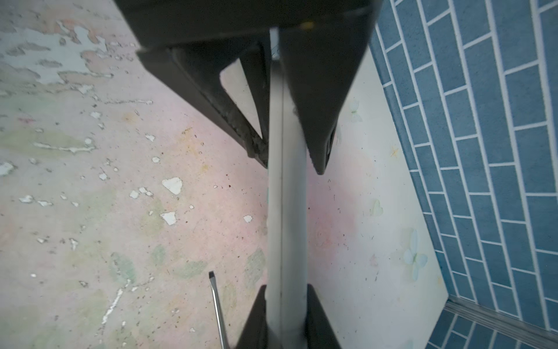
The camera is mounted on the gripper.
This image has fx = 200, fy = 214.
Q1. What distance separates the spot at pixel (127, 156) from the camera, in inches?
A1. 8.2 inches

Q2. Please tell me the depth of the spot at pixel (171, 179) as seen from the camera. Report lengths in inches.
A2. 9.0 inches

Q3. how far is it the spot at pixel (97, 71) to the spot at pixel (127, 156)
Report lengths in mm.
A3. 84 millimeters

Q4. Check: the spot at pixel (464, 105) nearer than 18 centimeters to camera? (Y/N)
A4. N

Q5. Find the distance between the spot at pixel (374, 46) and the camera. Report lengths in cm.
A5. 44.6 centimeters

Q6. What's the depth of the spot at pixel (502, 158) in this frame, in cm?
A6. 37.1 centimeters

